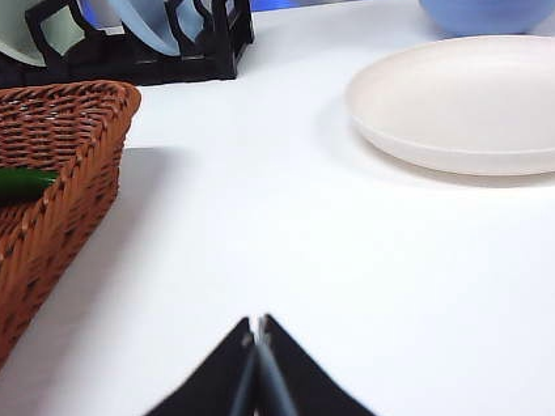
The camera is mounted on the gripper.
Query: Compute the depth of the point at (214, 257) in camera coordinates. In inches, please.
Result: Roughly 13.4 in.
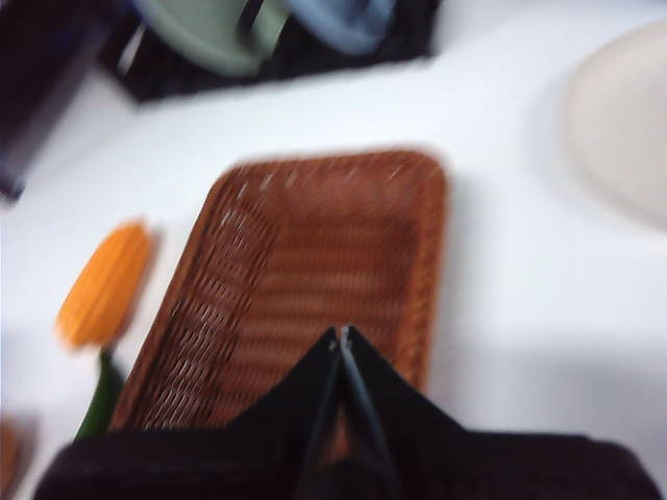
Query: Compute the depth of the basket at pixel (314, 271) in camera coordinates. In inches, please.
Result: Roughly 15.0 in.
